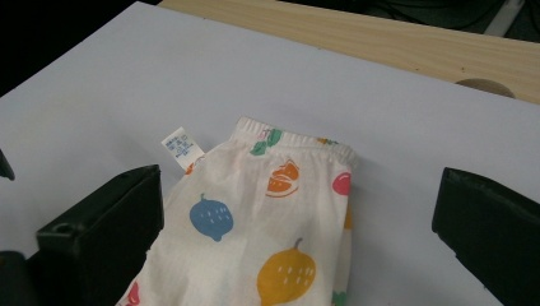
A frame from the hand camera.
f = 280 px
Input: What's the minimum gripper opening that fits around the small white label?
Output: Approx. 1.9 cm
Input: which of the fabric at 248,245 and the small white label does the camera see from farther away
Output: The small white label
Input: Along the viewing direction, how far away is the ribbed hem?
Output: Approx. 20.5 cm
